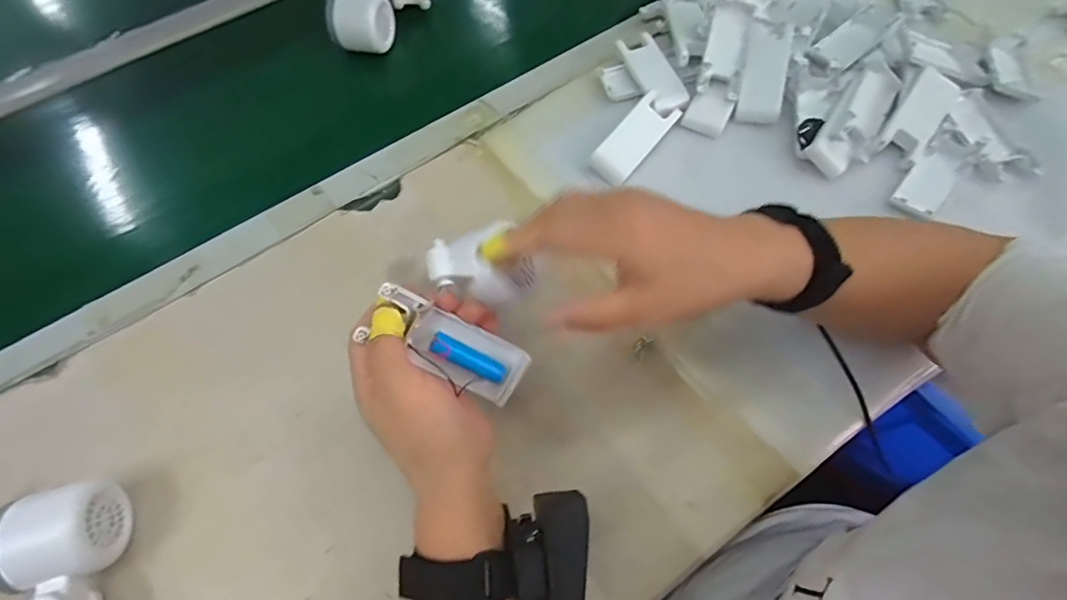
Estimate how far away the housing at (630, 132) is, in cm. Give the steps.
Endpoints: (677, 108), (609, 184)
Real size ~ 9.8 cm
Size in pixels = sqrt((677 - 609)**2 + (184 - 108)**2) = 102 px
Focal length ~ 500 px
Depth = focal length * real size / size in pixels = 500 * 9.8 / 102 = 48.0 cm
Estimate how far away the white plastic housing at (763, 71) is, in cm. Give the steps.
Endpoints: (773, 25), (755, 124)
Real size ~ 9.7 cm
Size in pixels = sqrt((773 - 755)**2 + (124 - 25)**2) = 101 px
Depth = focal length * real size / size in pixels = 500 * 9.7 / 101 = 48.0 cm
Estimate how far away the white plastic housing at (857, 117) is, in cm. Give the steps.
Endpoints: (891, 71), (820, 172)
Real size ~ 11.6 cm
Size in pixels = sqrt((891 - 820)**2 + (172 - 71)**2) = 123 px
Depth = focal length * real size / size in pixels = 500 * 11.6 / 123 = 47.2 cm
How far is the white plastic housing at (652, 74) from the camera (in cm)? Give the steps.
Endpoints: (618, 40), (667, 114)
Real size ~ 9.0 cm
Size in pixels = sqrt((667 - 618)**2 + (114 - 40)**2) = 89 px
Depth = focal length * real size / size in pixels = 500 * 9.0 / 89 = 50.6 cm
